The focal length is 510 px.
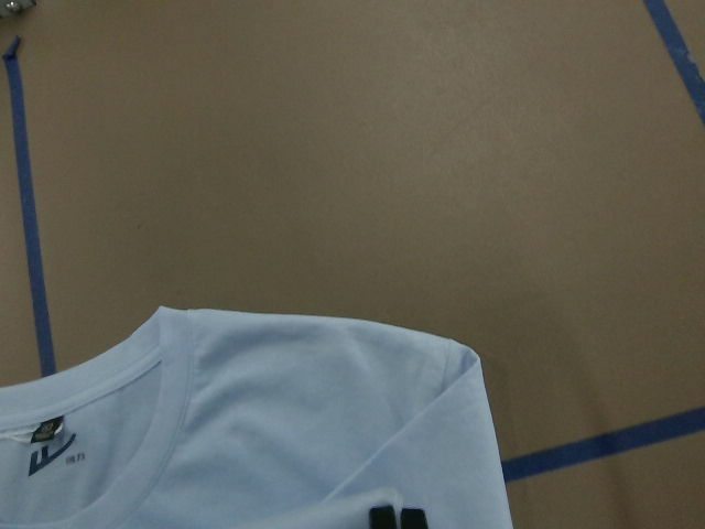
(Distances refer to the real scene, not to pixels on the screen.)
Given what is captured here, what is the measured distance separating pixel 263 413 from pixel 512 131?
206 millimetres

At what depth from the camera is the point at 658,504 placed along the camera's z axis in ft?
0.76

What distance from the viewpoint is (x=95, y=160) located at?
1.082ft

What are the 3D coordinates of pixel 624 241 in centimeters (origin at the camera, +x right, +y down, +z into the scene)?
(13.8, -1.1, 25.9)

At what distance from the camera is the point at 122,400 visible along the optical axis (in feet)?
0.95

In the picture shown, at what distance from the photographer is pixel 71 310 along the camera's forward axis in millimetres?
310

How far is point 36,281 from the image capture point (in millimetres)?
319

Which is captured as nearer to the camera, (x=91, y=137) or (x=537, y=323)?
(x=537, y=323)

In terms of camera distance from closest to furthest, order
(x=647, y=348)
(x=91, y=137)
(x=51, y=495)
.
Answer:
(x=647, y=348), (x=51, y=495), (x=91, y=137)

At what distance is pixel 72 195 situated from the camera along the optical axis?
1.074 feet

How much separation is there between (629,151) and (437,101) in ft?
0.35

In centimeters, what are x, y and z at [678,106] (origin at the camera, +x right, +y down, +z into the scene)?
(17.2, -8.3, 26.9)

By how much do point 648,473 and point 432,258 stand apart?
0.470 feet

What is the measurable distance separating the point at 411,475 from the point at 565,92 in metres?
0.22

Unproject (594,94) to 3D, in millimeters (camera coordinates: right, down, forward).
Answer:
(132, -92, 279)

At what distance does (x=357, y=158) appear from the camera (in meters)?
0.30

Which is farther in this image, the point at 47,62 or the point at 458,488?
the point at 47,62

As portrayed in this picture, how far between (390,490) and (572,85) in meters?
0.23

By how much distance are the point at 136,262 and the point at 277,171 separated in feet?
0.34

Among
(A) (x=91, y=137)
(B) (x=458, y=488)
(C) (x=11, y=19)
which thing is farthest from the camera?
(C) (x=11, y=19)

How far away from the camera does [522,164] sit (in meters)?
0.28

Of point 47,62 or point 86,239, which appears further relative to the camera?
point 47,62

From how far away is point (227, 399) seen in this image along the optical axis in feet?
0.92
